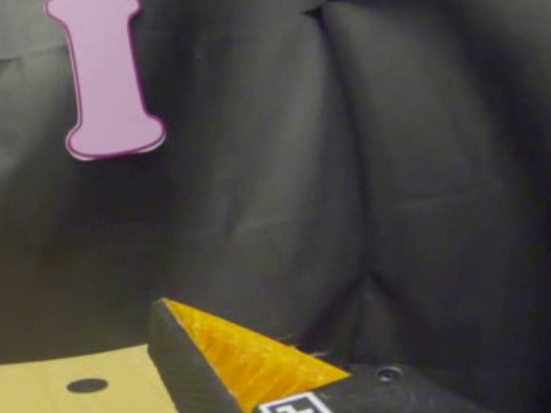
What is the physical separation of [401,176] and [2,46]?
708mm

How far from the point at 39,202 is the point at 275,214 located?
1.254 feet

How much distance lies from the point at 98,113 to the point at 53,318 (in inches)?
14.81

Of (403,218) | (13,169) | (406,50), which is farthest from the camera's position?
(403,218)

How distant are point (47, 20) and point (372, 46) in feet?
1.846

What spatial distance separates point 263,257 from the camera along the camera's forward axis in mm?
746

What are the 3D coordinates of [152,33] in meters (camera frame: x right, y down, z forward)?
(-0.193, -0.328, 0.670)

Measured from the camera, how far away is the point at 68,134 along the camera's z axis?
1.960ft

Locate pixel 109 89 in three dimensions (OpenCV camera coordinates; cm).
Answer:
(-25.3, -20.7, 62.6)

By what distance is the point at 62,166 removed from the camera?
596 mm

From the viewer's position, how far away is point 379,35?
0.691m

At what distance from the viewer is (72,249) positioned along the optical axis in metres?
0.617

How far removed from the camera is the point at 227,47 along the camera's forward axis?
0.739 m

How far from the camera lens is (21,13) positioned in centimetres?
58.1

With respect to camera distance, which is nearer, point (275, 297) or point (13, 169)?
point (13, 169)

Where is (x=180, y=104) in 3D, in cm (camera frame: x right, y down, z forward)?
(-15.4, -19.0, 69.6)

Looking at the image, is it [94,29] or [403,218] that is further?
[403,218]

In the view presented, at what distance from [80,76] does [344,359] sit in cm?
77.1

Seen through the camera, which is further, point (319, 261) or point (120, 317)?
point (319, 261)

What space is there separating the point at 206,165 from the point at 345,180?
25.8 centimetres

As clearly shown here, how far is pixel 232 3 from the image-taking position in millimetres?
749

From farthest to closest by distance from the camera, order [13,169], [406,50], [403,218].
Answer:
[403,218]
[406,50]
[13,169]

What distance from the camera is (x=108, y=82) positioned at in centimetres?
62.4
